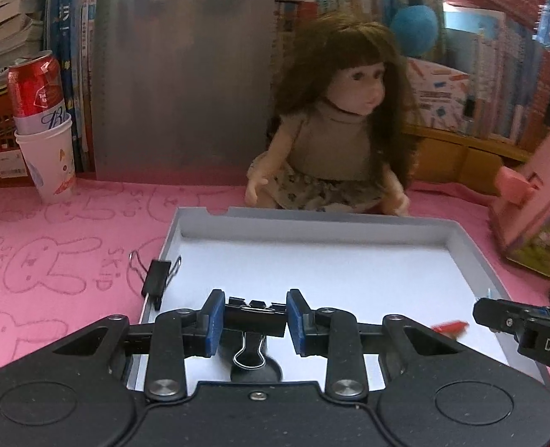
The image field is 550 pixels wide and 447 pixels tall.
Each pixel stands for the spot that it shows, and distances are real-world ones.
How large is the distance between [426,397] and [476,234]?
396 mm

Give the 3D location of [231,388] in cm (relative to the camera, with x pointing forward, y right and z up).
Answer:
(6.0, -0.9, -3.6)

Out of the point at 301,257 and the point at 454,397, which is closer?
the point at 454,397

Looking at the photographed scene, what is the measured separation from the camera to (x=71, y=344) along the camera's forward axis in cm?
7.1

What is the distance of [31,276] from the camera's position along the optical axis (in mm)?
224

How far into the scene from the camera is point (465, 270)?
0.289 meters

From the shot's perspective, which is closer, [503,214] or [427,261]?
[427,261]

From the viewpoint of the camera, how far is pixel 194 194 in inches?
14.26

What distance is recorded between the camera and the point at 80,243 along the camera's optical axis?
0.888ft

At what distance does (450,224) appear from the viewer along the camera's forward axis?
31.3 centimetres

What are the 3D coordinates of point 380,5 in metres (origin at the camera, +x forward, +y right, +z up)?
(0.354, 0.159, 0.316)

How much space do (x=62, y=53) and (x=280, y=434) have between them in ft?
1.414

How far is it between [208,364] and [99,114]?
1.095 ft

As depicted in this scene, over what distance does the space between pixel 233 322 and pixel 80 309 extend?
0.516 feet

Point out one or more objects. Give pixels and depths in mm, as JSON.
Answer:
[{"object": "white tray", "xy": [472, 259], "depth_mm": 281}, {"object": "cup", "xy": [49, 166], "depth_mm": 291}, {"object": "black clip", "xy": [254, 314], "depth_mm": 138}, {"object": "doll", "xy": [334, 134], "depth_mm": 322}, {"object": "pink worktop", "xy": [29, 259], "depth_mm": 239}]

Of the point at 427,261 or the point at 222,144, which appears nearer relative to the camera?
the point at 427,261

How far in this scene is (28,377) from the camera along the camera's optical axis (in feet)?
0.159

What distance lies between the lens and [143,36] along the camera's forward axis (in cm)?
30.8
